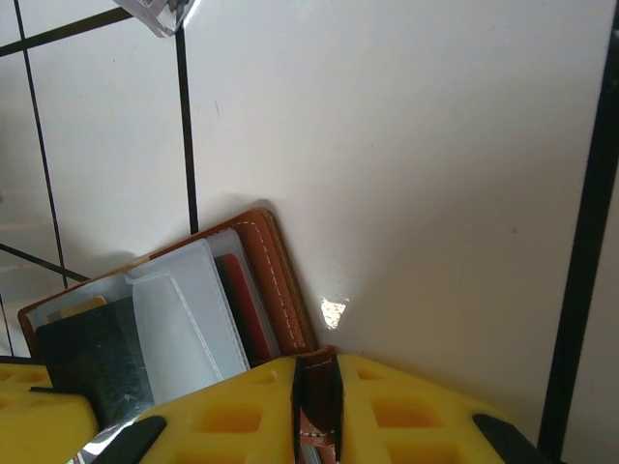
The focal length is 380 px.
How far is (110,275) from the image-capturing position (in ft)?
0.463

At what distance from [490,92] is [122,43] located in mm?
113

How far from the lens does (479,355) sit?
3.04 inches

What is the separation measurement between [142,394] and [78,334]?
0.035m

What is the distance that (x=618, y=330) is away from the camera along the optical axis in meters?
0.063

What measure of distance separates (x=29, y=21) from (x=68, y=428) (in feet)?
0.510

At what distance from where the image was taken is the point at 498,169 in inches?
2.68

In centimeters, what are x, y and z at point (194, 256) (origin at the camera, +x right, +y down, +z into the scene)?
(-3.1, 0.5, 10.2)

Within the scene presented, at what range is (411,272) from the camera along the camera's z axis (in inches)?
3.22

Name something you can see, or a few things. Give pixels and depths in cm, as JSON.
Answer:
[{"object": "red plastic card", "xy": [240, 304], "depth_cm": 10.0}, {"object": "black plastic card", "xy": [98, 362], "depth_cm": 13.4}]

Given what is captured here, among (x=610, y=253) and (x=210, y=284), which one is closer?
(x=610, y=253)

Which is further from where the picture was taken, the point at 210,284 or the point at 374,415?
the point at 210,284

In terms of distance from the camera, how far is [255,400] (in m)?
0.070

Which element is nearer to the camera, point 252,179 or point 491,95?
point 491,95

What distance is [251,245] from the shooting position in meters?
0.100

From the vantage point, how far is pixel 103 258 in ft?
0.516

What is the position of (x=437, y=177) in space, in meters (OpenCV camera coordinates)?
(0.025, -0.011, 0.074)

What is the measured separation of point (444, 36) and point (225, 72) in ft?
0.184
